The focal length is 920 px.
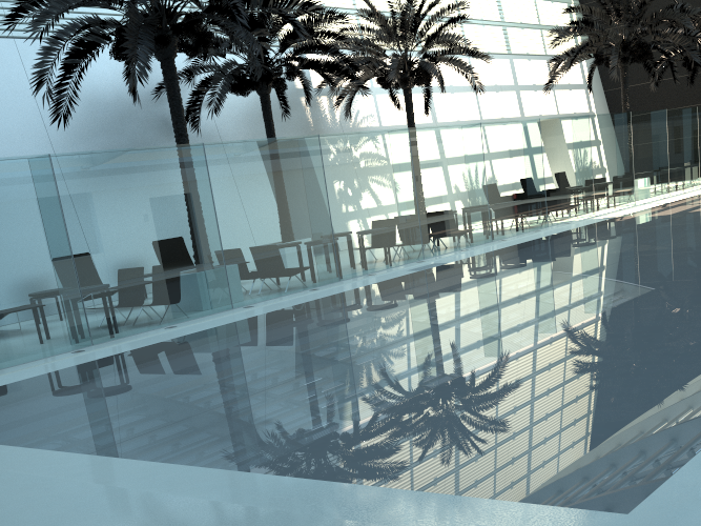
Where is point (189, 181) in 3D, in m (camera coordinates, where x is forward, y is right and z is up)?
(15.04, -2.52, 1.23)

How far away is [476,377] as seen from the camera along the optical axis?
774 centimetres

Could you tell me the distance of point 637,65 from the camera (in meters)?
42.4

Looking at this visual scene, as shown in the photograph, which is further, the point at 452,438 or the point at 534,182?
the point at 534,182

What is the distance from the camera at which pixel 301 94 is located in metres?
27.7

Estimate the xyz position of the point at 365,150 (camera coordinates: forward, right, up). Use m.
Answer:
(18.55, 0.29, 2.08)

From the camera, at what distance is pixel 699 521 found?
3.95 meters

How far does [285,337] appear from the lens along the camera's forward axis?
1174 cm

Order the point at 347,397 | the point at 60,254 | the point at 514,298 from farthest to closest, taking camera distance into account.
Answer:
the point at 60,254 > the point at 514,298 > the point at 347,397

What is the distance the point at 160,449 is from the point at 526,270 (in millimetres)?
9678

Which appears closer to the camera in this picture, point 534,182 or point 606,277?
point 606,277

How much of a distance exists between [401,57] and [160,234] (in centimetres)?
1293

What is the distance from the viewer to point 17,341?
40.7ft

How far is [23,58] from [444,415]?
1730 centimetres

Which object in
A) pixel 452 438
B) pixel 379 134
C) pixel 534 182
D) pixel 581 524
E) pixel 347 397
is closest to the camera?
pixel 581 524

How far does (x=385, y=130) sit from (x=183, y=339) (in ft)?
25.3

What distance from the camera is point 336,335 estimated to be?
37.0ft

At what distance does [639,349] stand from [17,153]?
15.9 meters

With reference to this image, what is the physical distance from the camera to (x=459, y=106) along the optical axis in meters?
34.0

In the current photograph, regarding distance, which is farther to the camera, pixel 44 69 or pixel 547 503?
pixel 44 69

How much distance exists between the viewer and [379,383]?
317 inches

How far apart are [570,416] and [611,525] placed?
2052 mm

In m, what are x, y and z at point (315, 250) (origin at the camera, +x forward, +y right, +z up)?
(17.24, -0.63, 0.19)
